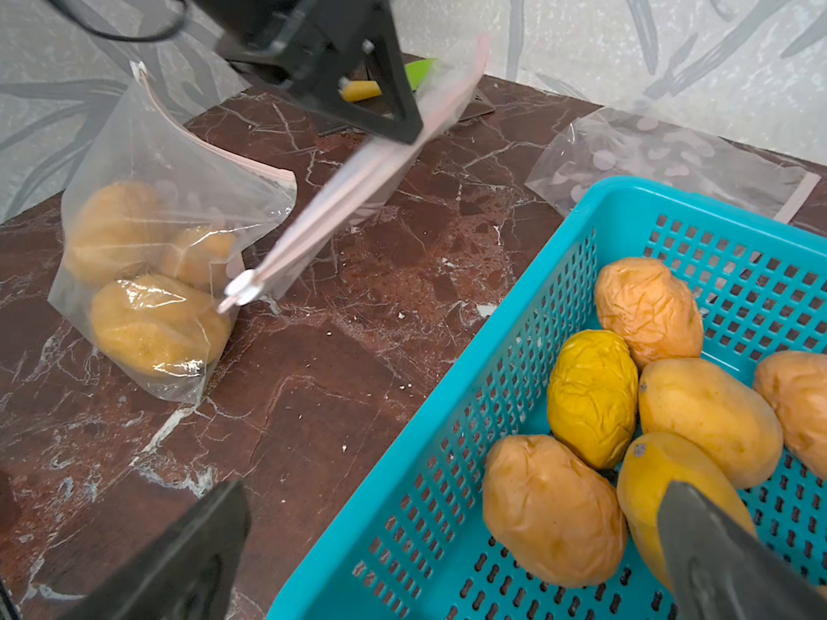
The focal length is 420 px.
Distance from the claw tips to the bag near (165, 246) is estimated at 32 cm.
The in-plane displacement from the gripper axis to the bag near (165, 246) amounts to 22 cm left and 5 cm down.
